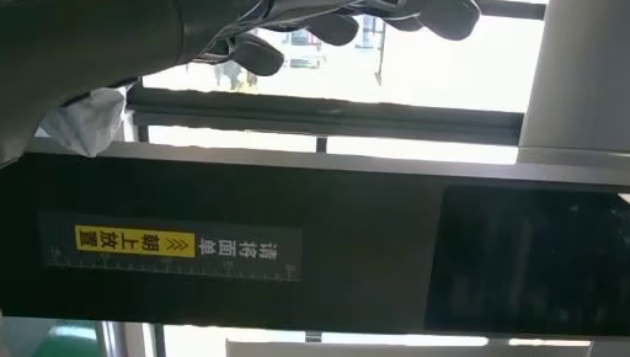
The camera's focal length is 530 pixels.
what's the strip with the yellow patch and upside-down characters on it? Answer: It's a printed instruction label in Chinese about placing the shipping label face up.
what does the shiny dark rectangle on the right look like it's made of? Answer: Glass or glossy plastic
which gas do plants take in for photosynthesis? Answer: Carbon dioxide
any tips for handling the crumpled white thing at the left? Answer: Pinch it gently, since it looks thin and could tear or slip.
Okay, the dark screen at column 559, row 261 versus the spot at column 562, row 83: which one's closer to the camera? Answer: the dark screen at column 559, row 261
